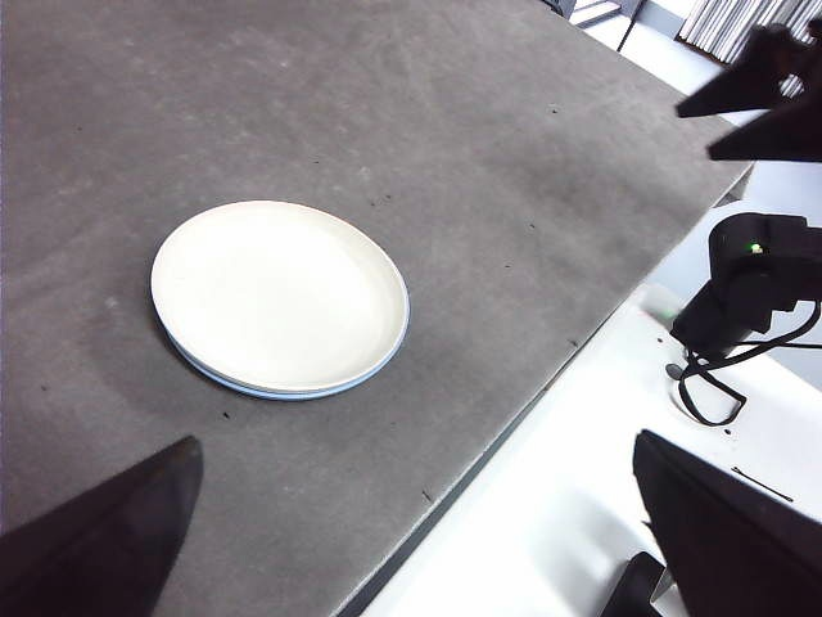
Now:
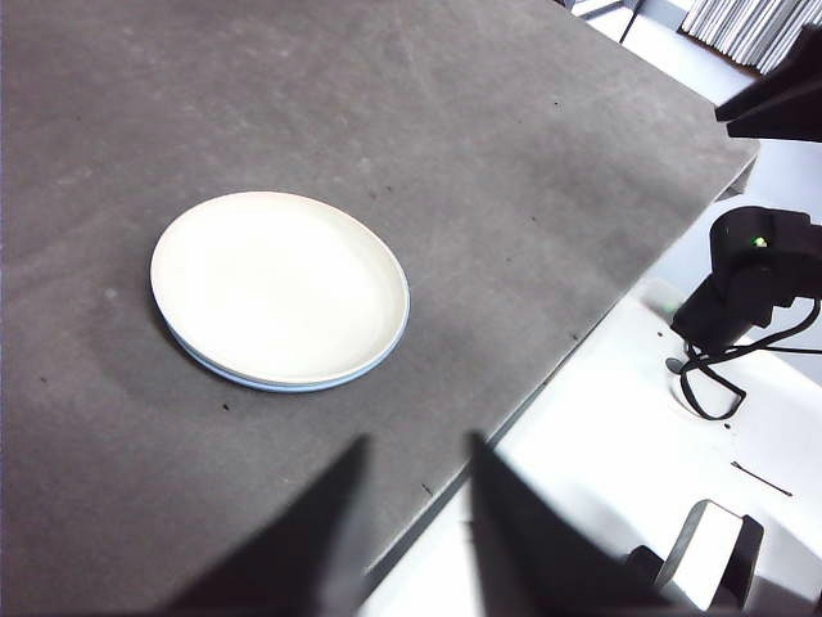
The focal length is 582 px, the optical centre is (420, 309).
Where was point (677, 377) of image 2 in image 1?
[676, 383]
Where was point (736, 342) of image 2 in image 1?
[736, 348]
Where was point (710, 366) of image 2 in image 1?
[710, 372]
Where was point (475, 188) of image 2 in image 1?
[474, 196]
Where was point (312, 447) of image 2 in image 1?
[312, 455]
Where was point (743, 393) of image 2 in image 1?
[743, 399]
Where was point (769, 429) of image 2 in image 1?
[770, 435]
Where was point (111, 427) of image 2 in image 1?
[111, 436]
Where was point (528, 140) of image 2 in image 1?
[527, 148]
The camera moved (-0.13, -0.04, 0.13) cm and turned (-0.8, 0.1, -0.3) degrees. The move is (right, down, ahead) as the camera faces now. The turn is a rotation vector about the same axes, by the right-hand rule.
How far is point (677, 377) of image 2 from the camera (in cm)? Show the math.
Same point in image 1: (676, 383)
Lens distortion: small
With the camera's turn undone = (676, 383) rotated by (0.8, -0.1, 0.3) degrees = (674, 376)
Shift in x = 674 − 677 = -3 px, too small to triangulate
Depth ≈ 55.2 cm
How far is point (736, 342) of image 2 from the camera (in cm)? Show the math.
Same point in image 1: (736, 348)
Lens distortion: small
With the camera's turn undone = (736, 348) rotated by (0.8, -0.1, 0.3) degrees = (734, 341)
Shift in x = 734 − 736 = -2 px, too small to triangulate
Depth ≈ 57.6 cm
